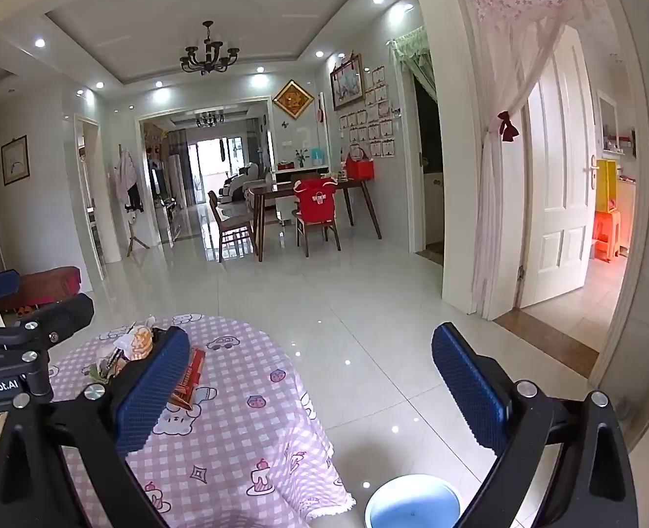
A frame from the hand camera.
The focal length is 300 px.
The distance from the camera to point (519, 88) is 110.7 centimeters.
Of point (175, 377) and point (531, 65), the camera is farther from point (531, 65).
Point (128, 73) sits 285.8 centimeters from the camera.
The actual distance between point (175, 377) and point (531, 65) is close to 173.5 centimeters.
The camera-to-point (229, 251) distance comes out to 357.6 centimeters.
